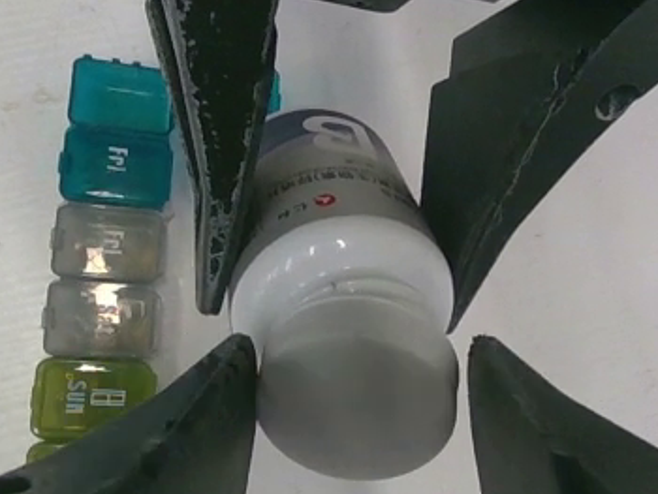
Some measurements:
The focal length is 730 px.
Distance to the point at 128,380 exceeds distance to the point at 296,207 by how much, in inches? Approx. 4.4 in.
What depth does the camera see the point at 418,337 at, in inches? Approx. 5.4 in.
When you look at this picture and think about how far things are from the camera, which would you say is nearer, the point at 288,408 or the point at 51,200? The point at 288,408.
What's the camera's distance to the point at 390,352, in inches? Approx. 5.3 in.
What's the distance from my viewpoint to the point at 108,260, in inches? Approx. 10.8 in.
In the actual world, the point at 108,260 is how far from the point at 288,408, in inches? Approx. 6.1 in.
